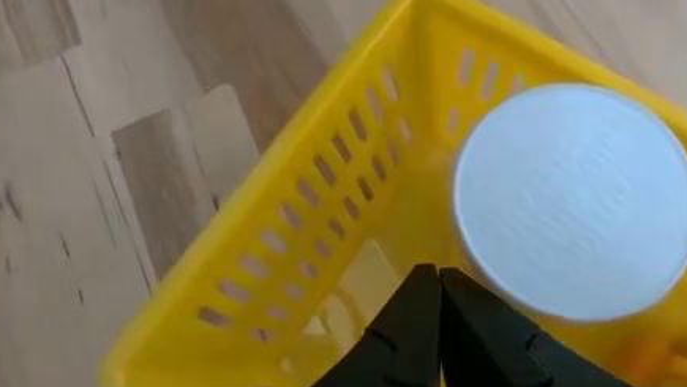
nearest pick (the point at (420, 176), the yellow basket at (277, 228)):
the yellow basket at (277, 228)
camera-to-point at (613, 116) distance:
9 cm
depth reading for the point at (354, 253):
16 cm
